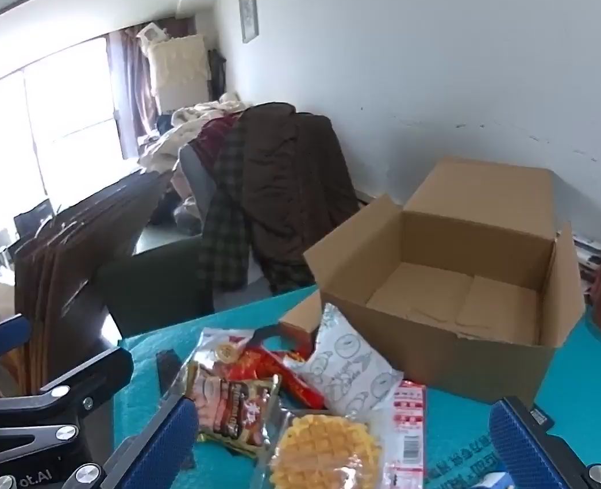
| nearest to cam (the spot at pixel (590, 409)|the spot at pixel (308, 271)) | the spot at pixel (590, 409) |
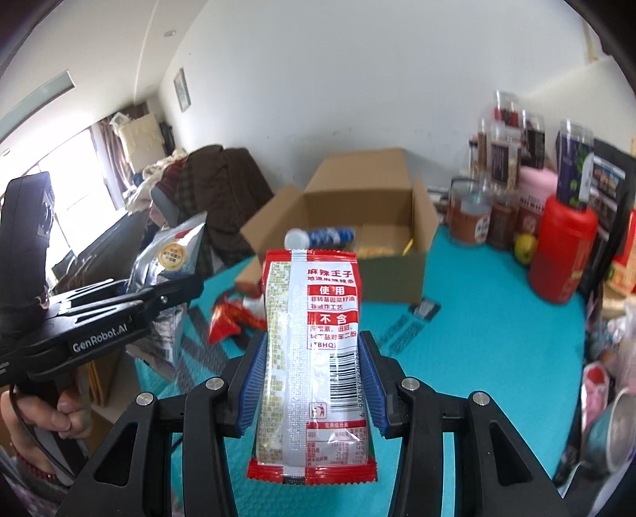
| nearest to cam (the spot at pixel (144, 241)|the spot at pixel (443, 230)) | the spot at pixel (443, 230) |
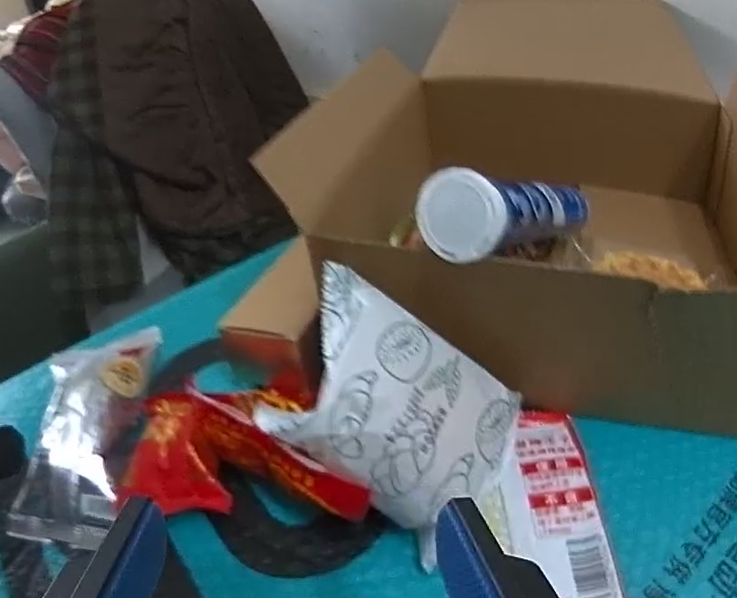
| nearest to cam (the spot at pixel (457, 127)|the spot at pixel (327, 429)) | the spot at pixel (327, 429) |
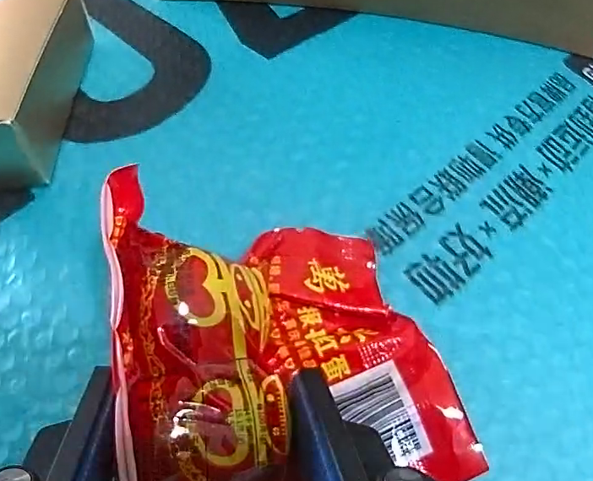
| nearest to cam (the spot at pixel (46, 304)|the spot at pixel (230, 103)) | the spot at pixel (46, 304) |
